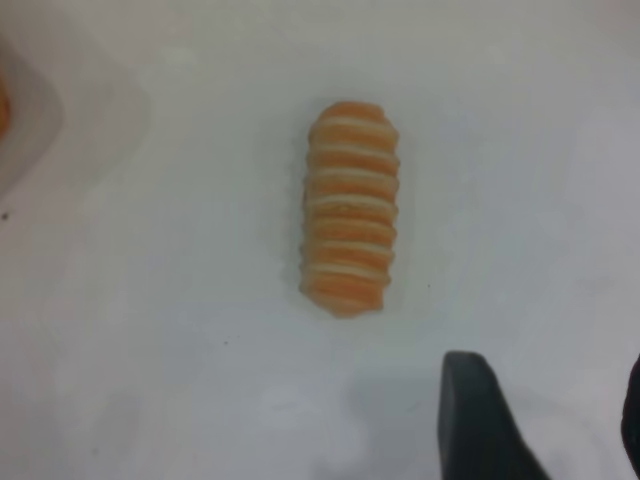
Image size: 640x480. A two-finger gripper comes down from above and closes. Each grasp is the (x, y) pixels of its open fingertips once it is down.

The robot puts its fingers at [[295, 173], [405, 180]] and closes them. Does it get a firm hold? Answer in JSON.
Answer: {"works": true}

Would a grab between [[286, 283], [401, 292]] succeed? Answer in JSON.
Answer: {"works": false, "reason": "off_balance"}

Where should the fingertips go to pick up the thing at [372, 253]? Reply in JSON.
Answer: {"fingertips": [[286, 206], [410, 215]]}

